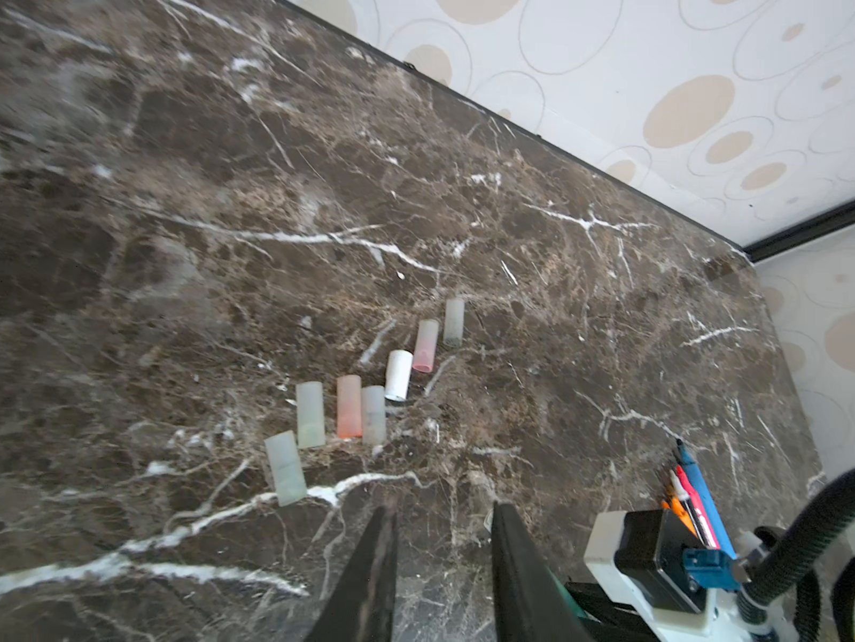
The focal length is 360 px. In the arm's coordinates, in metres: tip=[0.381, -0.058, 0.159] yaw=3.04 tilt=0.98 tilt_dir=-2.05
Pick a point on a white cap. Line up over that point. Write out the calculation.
White cap: pixel (401, 359)
Spot straight below the gripper: (323, 506)
Gap right in the image ≈ 0.038 m
Gap up in the image ≈ 0.087 m
Image right, in the arm's axes = (cos(yaw), sin(yaw)) = (cos(3.04), sin(3.04)) = (-0.995, 0.101)
Image up, in the arm's axes = (-sin(yaw), cos(yaw)) = (-0.101, -0.995)
Move = gap right × image right + gap up × image up = 0.038 × (-0.995, 0.101) + 0.087 × (-0.101, -0.995) = (-0.047, -0.083) m
Goal = tip + move = (0.381, -0.058) + (-0.047, -0.083) = (0.334, -0.141) m
Distance to move = √((-0.047)² + (-0.083)²) = 0.095 m
Already lined up (within 0.02 m)? 0.095 ≥ 0.02, so no
